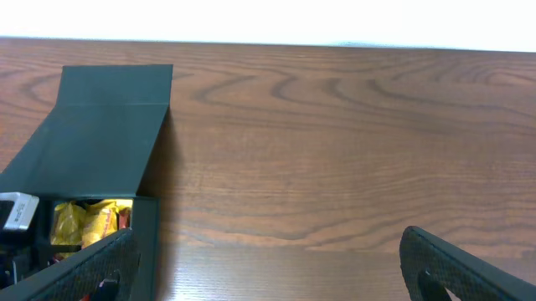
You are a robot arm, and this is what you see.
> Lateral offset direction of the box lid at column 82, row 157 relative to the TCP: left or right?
Left
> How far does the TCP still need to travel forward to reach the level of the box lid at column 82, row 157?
10.8 in
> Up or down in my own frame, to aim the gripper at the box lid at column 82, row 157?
Down
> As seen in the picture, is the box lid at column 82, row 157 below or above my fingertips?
Above
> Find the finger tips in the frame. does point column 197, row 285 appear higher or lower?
Lower
